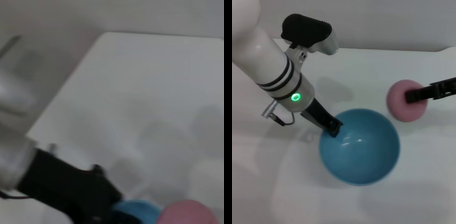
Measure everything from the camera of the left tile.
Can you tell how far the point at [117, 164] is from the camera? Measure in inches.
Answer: about 18.8 inches
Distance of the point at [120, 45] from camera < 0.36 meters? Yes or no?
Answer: no
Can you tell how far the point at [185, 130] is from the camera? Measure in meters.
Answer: about 0.432 meters
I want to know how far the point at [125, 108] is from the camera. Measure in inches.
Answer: about 21.5 inches
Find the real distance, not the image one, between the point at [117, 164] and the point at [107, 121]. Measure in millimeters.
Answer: about 109 millimeters
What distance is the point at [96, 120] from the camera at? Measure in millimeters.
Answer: about 583 millimeters
